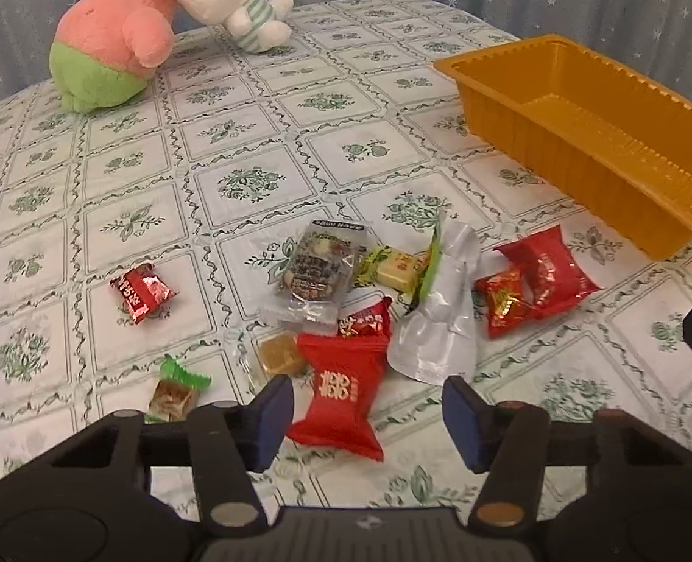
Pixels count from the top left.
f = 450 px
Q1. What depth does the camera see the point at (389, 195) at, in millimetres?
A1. approximately 337 millimetres

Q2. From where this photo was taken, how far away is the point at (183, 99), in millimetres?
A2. approximately 448 millimetres

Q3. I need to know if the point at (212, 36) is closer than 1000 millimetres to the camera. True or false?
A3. true

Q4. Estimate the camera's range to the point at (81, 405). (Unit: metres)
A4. approximately 0.23 metres

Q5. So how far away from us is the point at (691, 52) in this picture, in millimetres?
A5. approximately 859 millimetres

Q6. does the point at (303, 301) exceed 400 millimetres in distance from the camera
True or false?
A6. false

